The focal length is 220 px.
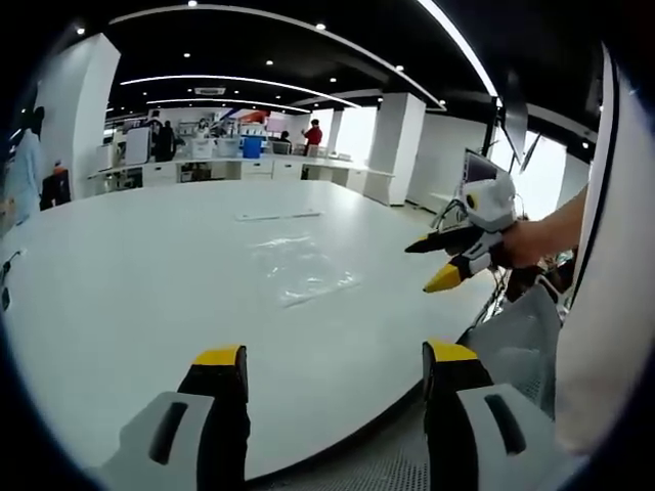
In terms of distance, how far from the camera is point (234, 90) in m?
4.734

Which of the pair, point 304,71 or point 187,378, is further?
point 304,71

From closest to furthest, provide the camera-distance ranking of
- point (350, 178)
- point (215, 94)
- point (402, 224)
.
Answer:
1. point (402, 224)
2. point (350, 178)
3. point (215, 94)

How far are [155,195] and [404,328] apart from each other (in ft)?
3.259

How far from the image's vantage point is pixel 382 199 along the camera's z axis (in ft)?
13.900

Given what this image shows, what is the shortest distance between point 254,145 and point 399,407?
2696 millimetres

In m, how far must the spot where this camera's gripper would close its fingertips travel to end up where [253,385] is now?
0.149

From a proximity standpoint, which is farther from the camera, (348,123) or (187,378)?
(348,123)

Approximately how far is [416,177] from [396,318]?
16.357 ft

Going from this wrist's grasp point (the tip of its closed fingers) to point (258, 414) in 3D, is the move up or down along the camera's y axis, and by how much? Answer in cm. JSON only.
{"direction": "down", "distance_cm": 12.1}

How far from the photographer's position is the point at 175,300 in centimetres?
26.5

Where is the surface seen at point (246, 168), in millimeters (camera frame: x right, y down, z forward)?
(-995, -883, 2243)

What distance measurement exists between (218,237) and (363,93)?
17.894 ft

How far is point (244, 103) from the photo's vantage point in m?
5.204

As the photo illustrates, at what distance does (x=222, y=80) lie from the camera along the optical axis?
12.780ft

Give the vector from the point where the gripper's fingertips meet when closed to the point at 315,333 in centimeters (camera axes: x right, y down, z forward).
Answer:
(-2.1, 7.2, 15.7)

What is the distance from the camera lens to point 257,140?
2262 mm

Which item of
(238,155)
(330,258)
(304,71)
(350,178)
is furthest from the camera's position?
(304,71)

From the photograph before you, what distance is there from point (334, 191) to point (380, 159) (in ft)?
11.594

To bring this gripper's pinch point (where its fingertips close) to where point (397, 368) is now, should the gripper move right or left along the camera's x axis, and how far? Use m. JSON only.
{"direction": "right", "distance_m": 0.088}

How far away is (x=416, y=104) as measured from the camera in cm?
354.5

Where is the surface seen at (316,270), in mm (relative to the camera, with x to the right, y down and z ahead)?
(-32, 51, 428)

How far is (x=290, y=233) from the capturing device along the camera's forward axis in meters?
0.560

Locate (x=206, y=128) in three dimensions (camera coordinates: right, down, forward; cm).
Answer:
(-371.8, -343.1, 489.0)

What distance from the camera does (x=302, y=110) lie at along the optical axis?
17.767ft

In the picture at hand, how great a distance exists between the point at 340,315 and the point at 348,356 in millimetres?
78
